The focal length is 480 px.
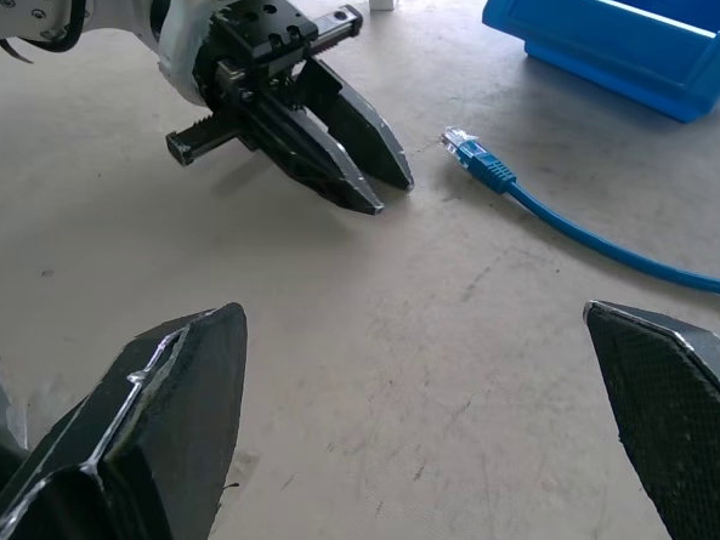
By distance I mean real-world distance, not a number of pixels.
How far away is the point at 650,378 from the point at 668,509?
0.020m

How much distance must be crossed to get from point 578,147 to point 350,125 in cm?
10.6

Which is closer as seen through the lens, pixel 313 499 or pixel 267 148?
pixel 313 499

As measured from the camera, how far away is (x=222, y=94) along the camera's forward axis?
205 mm

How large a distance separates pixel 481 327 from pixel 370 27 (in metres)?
0.225

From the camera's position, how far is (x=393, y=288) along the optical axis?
0.185 m

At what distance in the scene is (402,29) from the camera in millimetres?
298

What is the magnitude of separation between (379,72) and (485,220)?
4.97 inches

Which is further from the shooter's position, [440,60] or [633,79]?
[440,60]

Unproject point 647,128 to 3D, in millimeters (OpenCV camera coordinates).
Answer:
(135, -67, 222)

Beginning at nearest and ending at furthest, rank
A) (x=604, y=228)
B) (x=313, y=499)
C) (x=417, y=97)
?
(x=313, y=499)
(x=604, y=228)
(x=417, y=97)

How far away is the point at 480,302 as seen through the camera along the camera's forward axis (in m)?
0.177

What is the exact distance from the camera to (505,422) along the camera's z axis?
14.9cm

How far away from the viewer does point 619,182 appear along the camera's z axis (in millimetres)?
204

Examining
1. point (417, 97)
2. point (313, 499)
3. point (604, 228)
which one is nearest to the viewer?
point (313, 499)

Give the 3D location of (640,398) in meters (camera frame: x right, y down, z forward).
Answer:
(0.047, 0.022, 0.080)

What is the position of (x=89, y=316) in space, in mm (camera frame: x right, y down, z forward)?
(-111, 19, 195)

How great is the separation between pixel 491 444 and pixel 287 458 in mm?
64

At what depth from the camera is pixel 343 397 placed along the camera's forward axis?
0.162m

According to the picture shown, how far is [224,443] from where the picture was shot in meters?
0.083

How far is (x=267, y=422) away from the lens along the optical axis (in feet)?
0.523

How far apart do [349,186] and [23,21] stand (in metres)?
0.167
